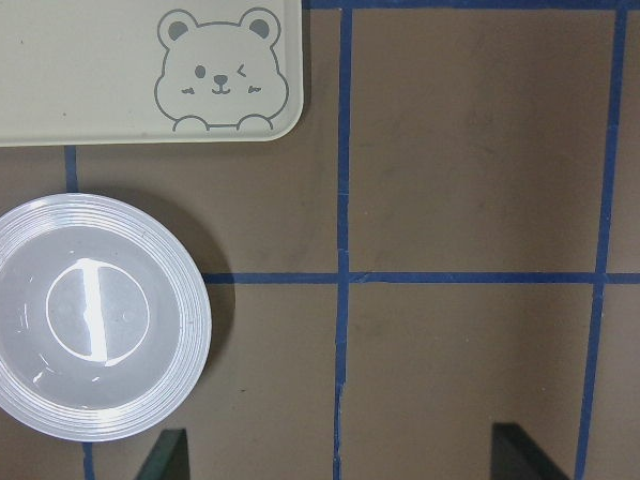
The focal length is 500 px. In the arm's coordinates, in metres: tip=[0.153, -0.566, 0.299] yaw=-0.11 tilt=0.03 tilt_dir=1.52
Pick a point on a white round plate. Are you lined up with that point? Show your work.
White round plate: pixel (85, 321)
Going straight down, the gripper lands at: (314, 291)
Offset right in the image ≈ -0.212 m
Offset up in the image ≈ -0.021 m
Image right, in the arm's axes = (cos(yaw), sin(yaw)) = (cos(-0.11), sin(-0.11)) = (0.994, -0.110)
Image up, in the arm's axes = (-sin(yaw), cos(yaw)) = (0.110, 0.994)
Move = offset right × image right + offset up × image up = -0.212 × (0.994, -0.110) + (-0.021) × (0.110, 0.994) = (-0.213, 0.002) m
Goal = tip + move = (0.153, -0.566) + (-0.213, 0.002) = (-0.060, -0.564) m
Length of the move = √((-0.213)² + 0.002²) = 0.213 m
Lined up (within 0.02 m)? 0.213 ≥ 0.02, so no
